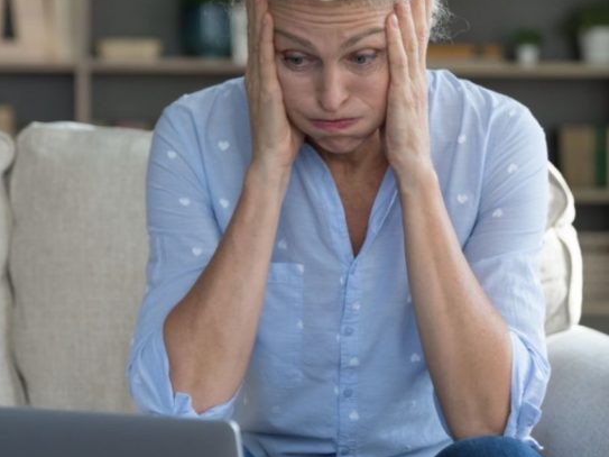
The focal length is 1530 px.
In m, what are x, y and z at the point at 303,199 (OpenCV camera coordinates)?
(0.00, -0.03, 1.83)

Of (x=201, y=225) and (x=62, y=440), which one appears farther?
(x=201, y=225)

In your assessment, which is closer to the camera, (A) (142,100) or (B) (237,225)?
(B) (237,225)

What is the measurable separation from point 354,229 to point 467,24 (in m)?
3.46

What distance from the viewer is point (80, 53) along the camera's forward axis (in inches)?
200

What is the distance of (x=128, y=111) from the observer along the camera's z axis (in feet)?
17.5

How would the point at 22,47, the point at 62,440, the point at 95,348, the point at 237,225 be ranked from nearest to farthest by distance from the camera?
1. the point at 62,440
2. the point at 237,225
3. the point at 95,348
4. the point at 22,47

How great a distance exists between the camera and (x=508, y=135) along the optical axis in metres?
1.82

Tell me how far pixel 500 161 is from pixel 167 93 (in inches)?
143

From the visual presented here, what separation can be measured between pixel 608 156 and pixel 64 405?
338 cm

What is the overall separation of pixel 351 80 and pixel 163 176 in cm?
26

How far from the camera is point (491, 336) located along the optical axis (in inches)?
65.9

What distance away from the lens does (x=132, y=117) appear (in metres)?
5.33

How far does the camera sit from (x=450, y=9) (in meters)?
5.36

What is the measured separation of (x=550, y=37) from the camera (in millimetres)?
5456

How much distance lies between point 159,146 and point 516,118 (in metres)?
0.43

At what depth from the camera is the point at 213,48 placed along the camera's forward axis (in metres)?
5.11

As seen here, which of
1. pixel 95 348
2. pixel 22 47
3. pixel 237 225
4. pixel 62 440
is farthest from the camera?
pixel 22 47

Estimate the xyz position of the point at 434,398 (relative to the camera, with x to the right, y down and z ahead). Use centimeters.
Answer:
(15, 20, 178)

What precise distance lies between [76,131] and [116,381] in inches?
16.2

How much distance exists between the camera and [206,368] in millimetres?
1692

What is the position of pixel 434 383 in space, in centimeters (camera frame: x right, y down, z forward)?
(14, 17, 169)

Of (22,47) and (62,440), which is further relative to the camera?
(22,47)
